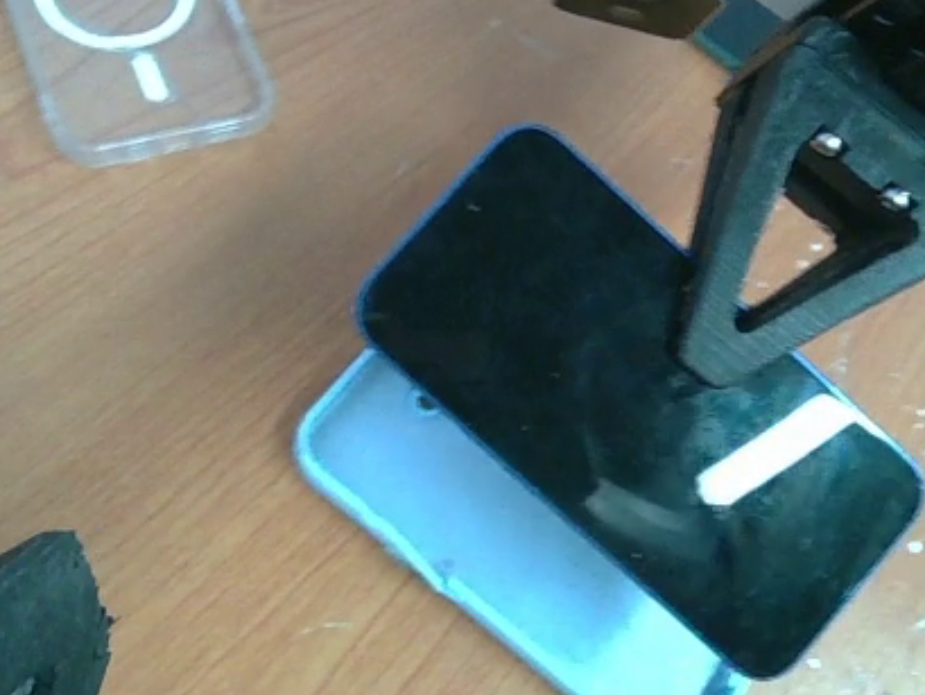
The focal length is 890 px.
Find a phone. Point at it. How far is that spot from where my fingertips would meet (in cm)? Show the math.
Where the fingertips would meet: pixel (518, 587), depth: about 9.5 cm
Phone: pixel (751, 499), depth: about 22.5 cm
Forward = object depth - fingertip depth = 22.5 - 9.5 = 13.0 cm
Right of the fingertips: about 6.1 cm
Down from the fingertips: about 2.5 cm
Distance = sqrt(forward^2 + right^2 + down^2) = sqrt(13.0^2 + 6.1^2 + 2.5^2) = 14.6 cm
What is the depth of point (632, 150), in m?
0.37
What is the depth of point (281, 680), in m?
0.24
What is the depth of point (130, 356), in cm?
26.8
